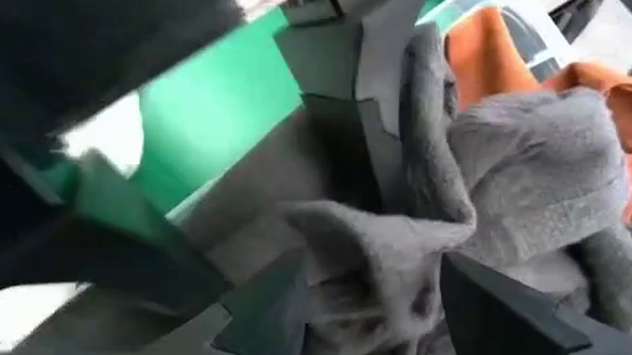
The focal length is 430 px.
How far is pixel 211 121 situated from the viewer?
0.941ft

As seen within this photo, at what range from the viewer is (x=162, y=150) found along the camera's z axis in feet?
0.897

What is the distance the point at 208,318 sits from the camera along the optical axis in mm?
68

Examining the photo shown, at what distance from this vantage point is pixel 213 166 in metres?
0.279

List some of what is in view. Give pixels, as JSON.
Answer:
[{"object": "grey towel", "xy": [350, 239]}]

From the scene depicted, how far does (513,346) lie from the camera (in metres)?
0.069

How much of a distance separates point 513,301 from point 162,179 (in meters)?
0.237

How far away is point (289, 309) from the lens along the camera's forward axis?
82mm

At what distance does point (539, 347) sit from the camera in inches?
2.44

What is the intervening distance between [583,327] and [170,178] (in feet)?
0.814

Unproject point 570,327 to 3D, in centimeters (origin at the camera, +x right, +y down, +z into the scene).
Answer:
(3.9, 2.3, 6.3)

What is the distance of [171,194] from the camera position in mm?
270

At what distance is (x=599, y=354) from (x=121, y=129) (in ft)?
0.799

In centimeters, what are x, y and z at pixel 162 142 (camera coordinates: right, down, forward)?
(-9.6, -2.2, 27.5)
